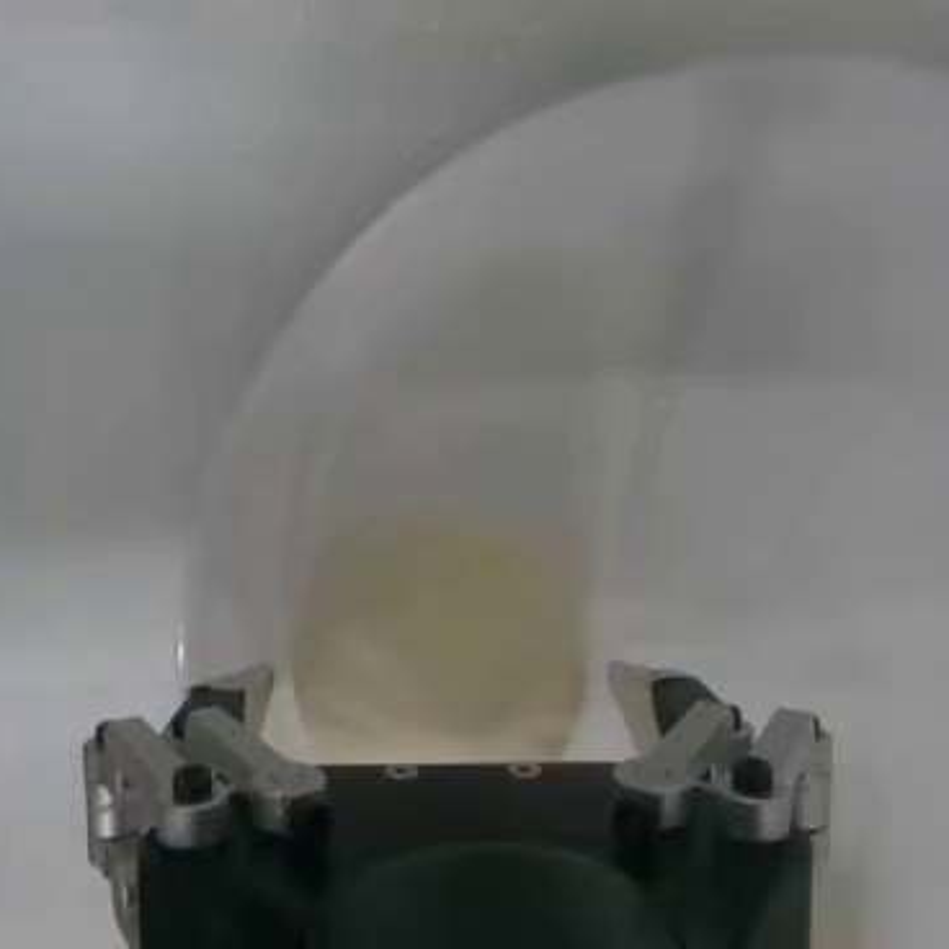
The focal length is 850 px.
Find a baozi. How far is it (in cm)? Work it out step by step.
Pixel: (437, 607)
Endpoints: (292, 644), (583, 637)
Apparent size = sqrt((583 - 292)**2 + (644 - 637)**2) = 291 px
Physical size ~ 8.1 cm
Distance from the camera = focal length * physical size / apparent size = 850 * 8.1 / 291 = 23.7 cm
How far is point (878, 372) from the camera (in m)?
0.23
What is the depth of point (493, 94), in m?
0.23
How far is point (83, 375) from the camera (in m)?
0.23
